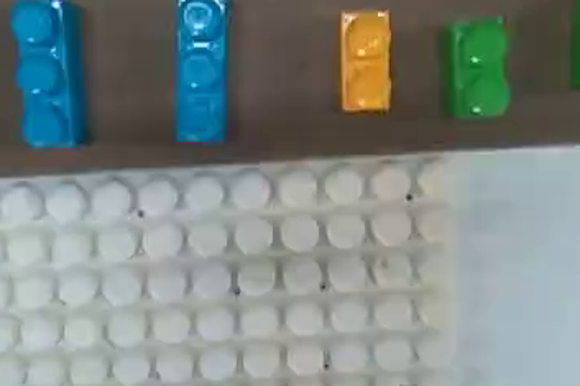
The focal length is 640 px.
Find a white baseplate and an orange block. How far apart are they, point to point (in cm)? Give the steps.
White baseplate: pixel (220, 307), depth ~ 45.0 cm
Orange block: pixel (363, 28), depth ~ 38.9 cm
Gap in the image plane ~ 20.3 cm
Depth gap = 45.0 - 38.9 = 6.1 cm
Straight-line distance = sqrt(gap in the image plane**2 + depth gap**2) = sqrt(20.3**2 + 6.1**2) = 21.2 cm
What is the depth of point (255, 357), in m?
0.458
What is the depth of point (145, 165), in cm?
46.1
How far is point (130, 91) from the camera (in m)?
0.450
